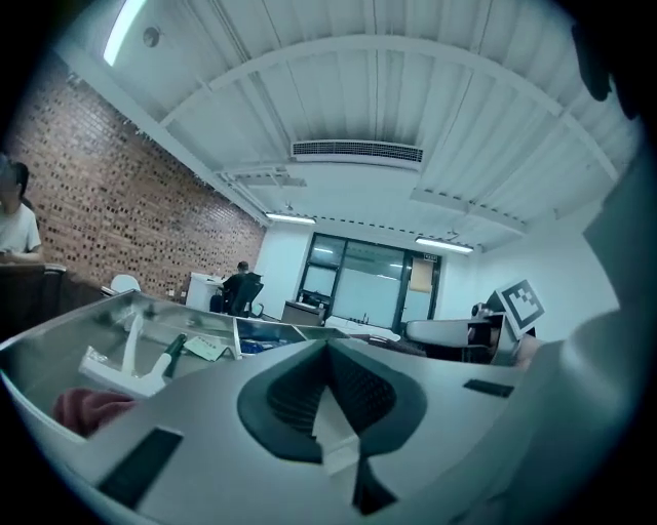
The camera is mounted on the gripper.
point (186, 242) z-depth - 249 cm
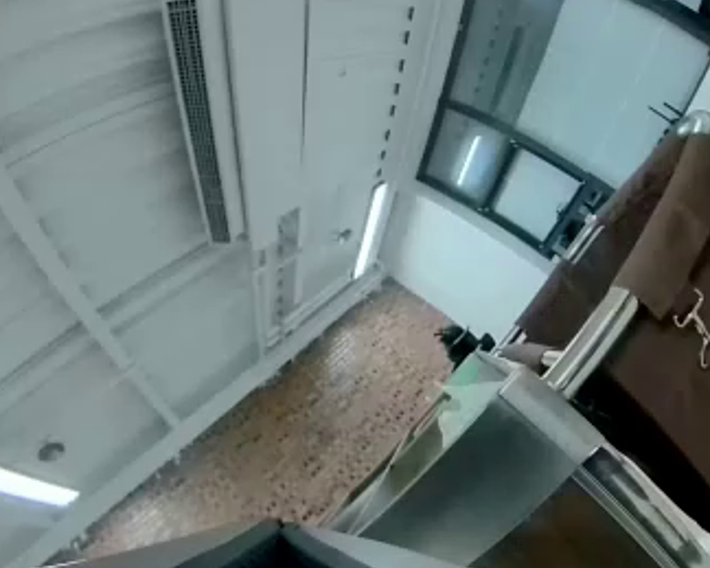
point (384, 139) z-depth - 402 cm
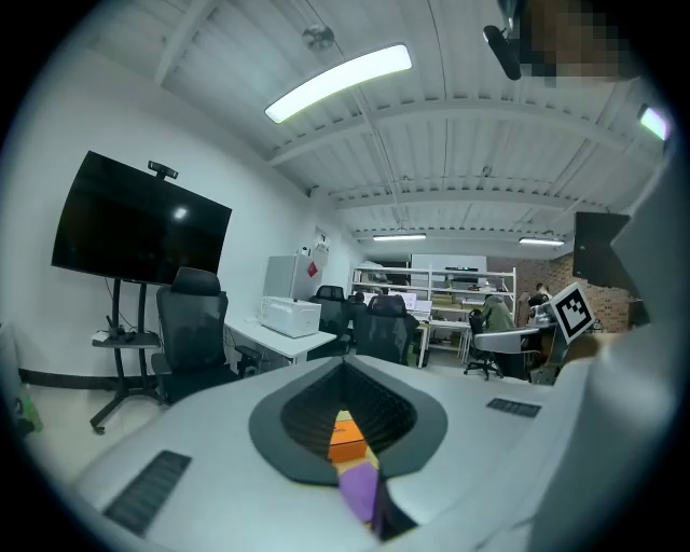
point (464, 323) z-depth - 374 cm
